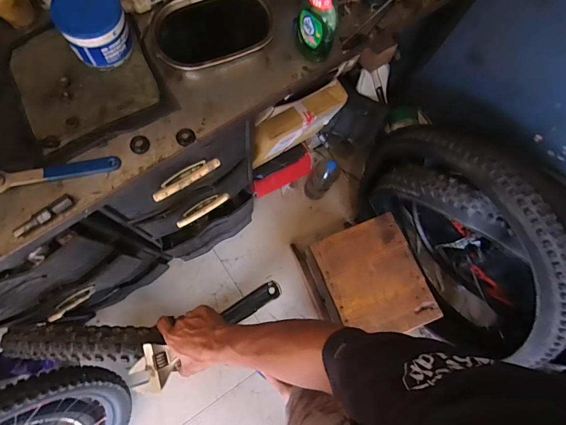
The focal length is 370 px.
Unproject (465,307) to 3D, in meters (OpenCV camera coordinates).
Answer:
(0.639, 0.332, 1.376)

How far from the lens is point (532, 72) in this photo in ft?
2.808

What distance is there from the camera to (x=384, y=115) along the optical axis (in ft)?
4.093

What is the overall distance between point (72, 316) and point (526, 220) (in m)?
1.294

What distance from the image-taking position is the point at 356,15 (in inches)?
26.48

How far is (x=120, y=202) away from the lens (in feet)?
2.207

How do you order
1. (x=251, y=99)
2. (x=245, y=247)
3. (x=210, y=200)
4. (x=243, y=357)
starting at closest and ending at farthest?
(x=243, y=357)
(x=251, y=99)
(x=210, y=200)
(x=245, y=247)

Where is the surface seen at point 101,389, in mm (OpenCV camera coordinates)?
(-480, 466, 965)

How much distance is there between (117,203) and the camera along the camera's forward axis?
67.4 cm

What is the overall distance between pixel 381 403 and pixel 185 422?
1192mm

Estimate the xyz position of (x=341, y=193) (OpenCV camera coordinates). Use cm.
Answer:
(22.3, -7.7, 146.1)

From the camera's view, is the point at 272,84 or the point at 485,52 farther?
the point at 485,52

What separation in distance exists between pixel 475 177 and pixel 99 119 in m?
0.832

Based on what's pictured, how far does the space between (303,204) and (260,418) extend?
755 mm

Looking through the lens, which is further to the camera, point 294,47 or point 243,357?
point 294,47

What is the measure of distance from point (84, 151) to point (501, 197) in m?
0.867

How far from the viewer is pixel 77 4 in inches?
20.36

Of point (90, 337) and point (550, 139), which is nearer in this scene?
point (90, 337)

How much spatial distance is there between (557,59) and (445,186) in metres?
0.349

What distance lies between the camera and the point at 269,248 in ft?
4.631

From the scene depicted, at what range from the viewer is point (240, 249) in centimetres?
139.6

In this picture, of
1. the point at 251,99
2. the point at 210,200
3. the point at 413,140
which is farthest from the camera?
the point at 413,140

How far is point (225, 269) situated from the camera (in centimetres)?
137.5
